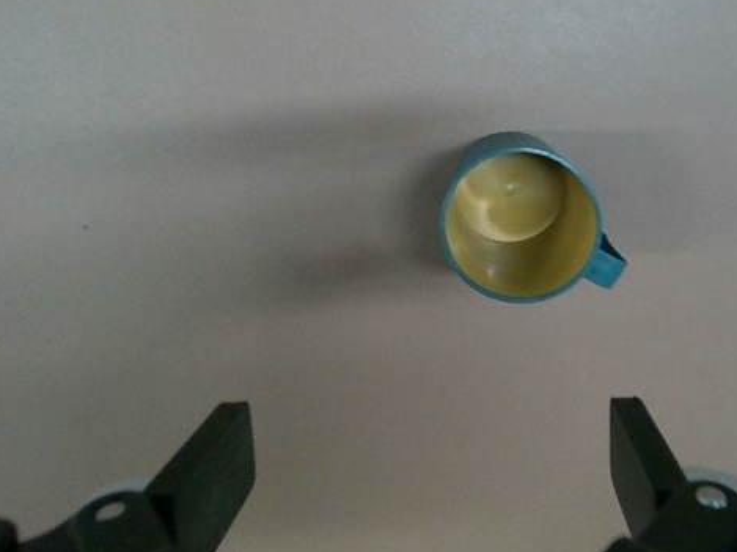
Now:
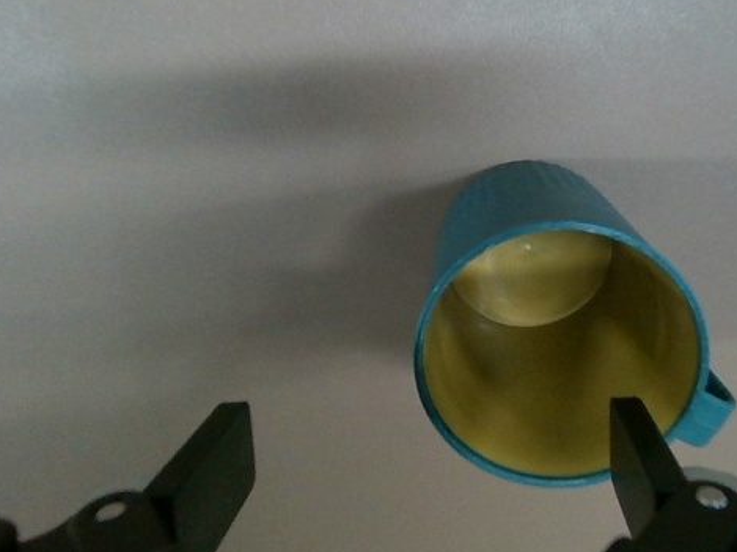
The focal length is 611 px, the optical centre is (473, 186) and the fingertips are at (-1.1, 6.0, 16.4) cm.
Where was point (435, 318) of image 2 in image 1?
[450, 226]
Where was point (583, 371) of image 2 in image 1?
[544, 254]
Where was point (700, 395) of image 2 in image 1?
[598, 251]
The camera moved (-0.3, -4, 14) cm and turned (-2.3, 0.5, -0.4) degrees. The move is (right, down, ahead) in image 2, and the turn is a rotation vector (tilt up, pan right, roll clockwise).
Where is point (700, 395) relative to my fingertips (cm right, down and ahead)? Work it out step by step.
Same point in image 1: (598, 251)
Lens distortion: small
Without the rotation = (598, 251) rotated by (2.3, -0.5, 0.4) degrees = (592, 227)
Parallax in y = 227 - 395 = -168 px
Pixels from centre = 227 - 186 = 41 px
Depth = (focal length * move down - pixels from centre * move ahead) / parallax = (611 * (-4) - 41 * 14) / (-168) = (-2444 - 574) / (-168) = -3018 / (-168) = 18.0 cm
Right of the camera = (x - centre x) * depth / focal length = (700 - 473) * 18.0 / 611 = 6.7 cm
Down from the camera = (y - centre y) * depth / focal length = (395 - 186) * 18.0 / 611 = 6.2 cm
Offset = (right, down, depth) - fingertips = (6.7, 6.2, 18.0) - (-1.1, 6.0, 16.4) = (7.8, 0.2, 1.6) cm
Between the fingers? no
